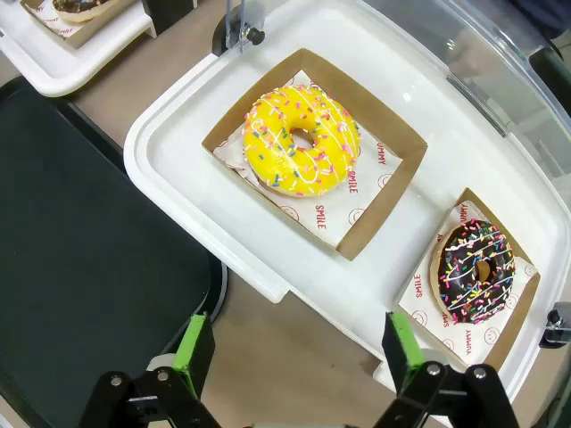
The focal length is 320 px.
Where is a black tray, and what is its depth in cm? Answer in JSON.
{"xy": [103, 280], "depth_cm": 23.3}
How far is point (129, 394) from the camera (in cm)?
8.2
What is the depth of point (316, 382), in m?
0.246
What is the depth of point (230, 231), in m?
0.244
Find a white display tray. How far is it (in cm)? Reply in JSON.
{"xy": [266, 250], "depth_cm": 24.6}
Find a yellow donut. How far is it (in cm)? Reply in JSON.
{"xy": [296, 171], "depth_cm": 23.1}
